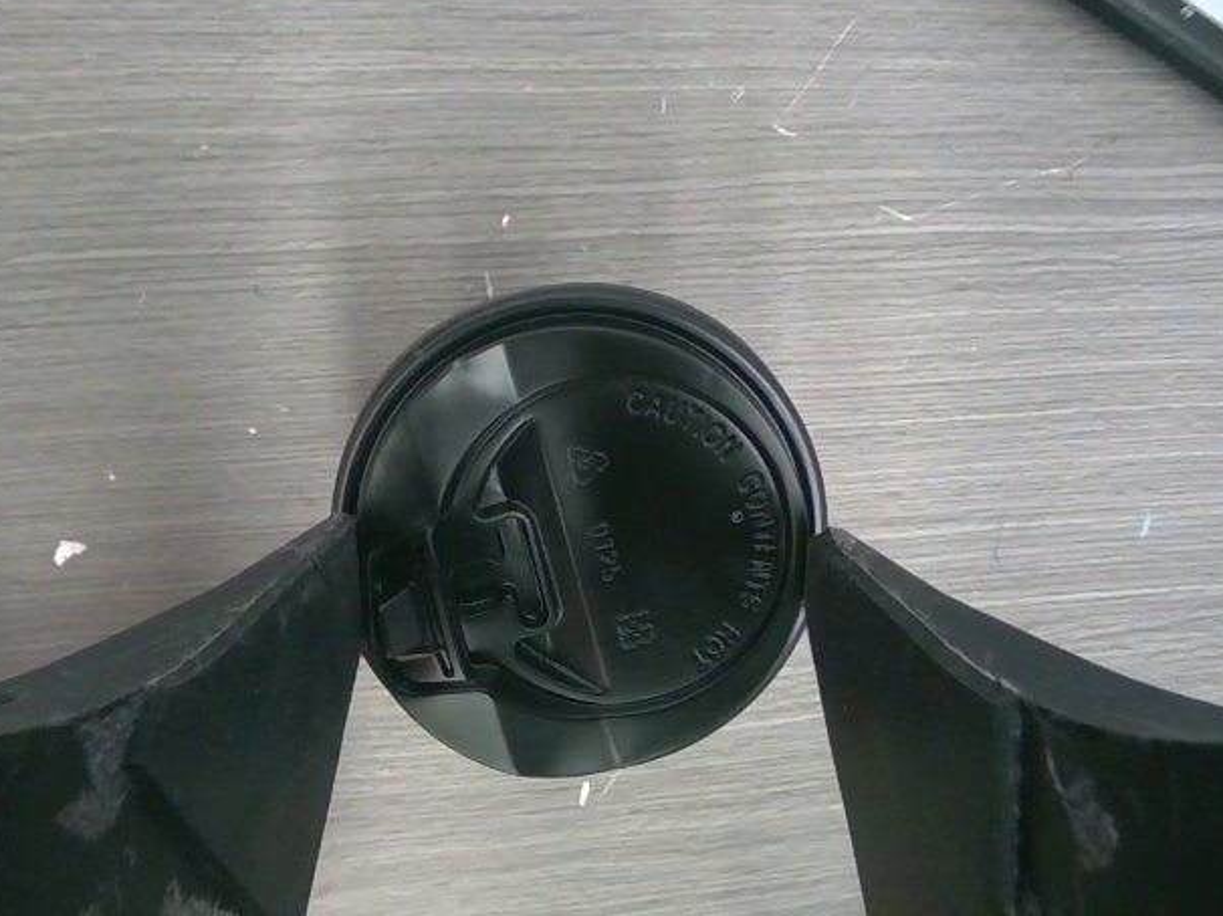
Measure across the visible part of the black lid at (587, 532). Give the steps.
Real size ≈ 8.2 cm
Opposite edges: (542, 289), (630, 763)
Size in the image = √((630 - 542)² + (763 - 289)²) = 482 px
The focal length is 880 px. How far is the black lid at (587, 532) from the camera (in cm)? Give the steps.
Depth = focal length · real size / size in the image = 880 · 8.2 / 482 = 15.0 cm
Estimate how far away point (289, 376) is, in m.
0.274
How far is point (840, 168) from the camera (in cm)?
29.0
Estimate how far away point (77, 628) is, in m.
0.273
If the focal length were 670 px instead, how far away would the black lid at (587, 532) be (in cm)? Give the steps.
Depth = focal length · real size / size in the image = 670 · 8.2 / 482 = 11.4 cm
